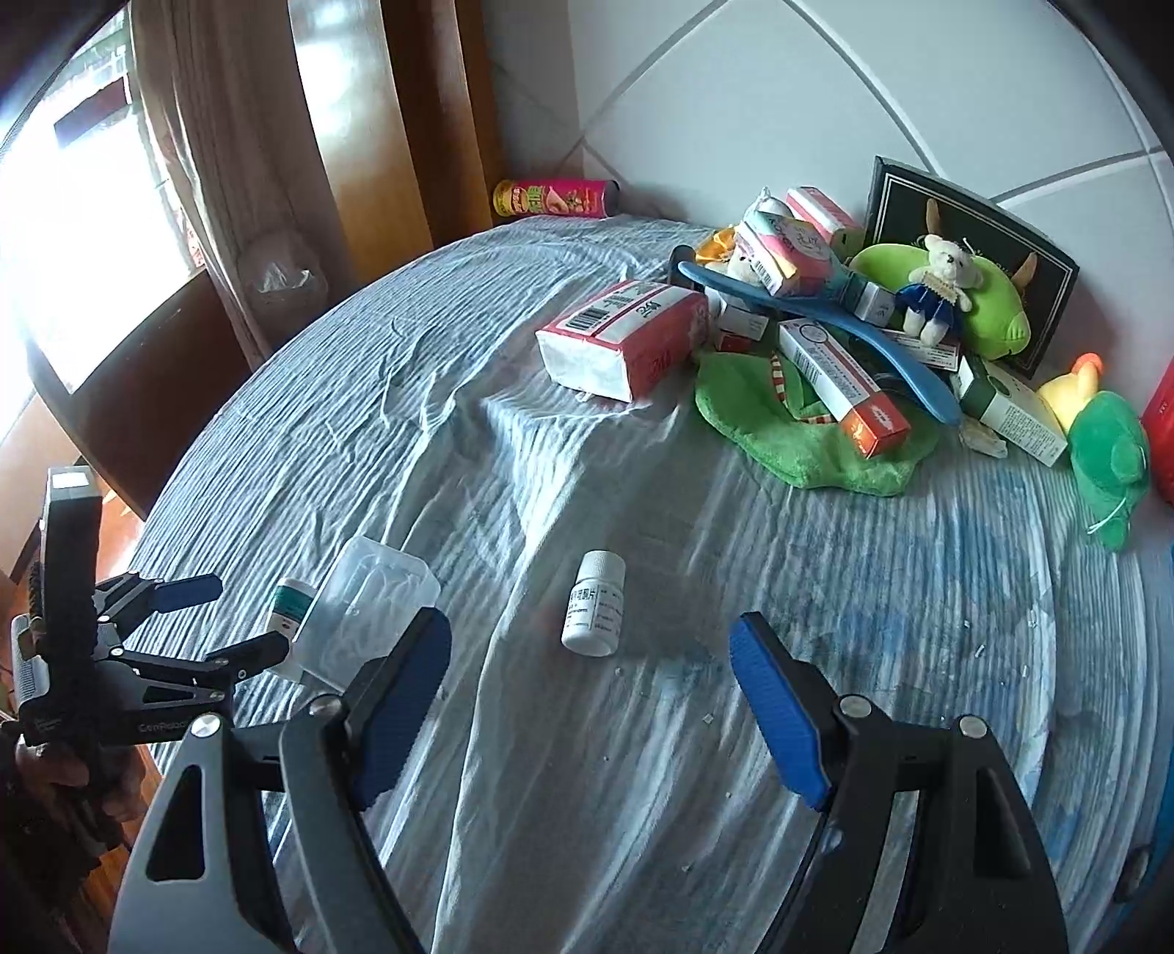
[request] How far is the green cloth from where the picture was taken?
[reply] 29.5 centimetres
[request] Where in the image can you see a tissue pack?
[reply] <624, 338>
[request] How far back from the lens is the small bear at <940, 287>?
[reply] 27.5 centimetres
